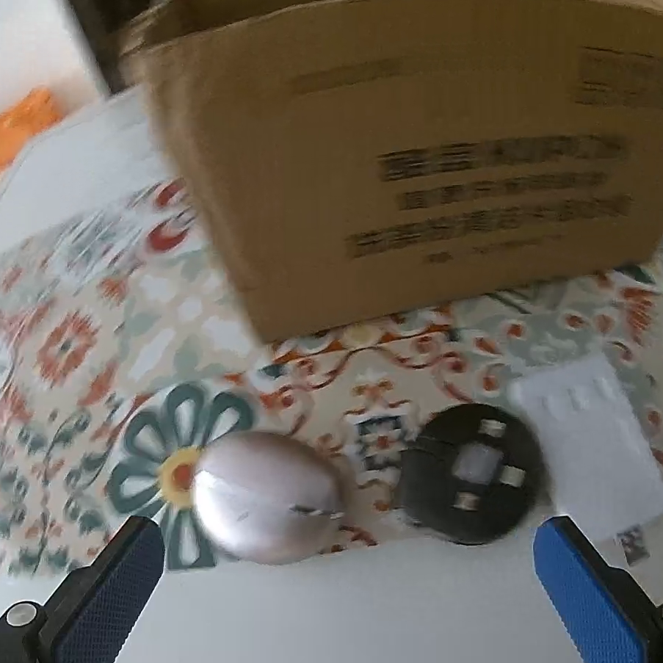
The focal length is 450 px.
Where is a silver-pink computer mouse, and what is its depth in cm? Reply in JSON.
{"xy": [266, 500], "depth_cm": 15.6}
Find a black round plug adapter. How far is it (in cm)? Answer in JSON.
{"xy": [471, 484], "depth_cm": 15.2}
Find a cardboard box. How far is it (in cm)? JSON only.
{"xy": [429, 136], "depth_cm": 12.8}
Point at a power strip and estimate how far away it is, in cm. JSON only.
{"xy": [587, 451], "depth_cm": 16.0}
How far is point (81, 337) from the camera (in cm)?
24.6
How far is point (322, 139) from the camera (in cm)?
12.3
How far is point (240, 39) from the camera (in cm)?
8.9
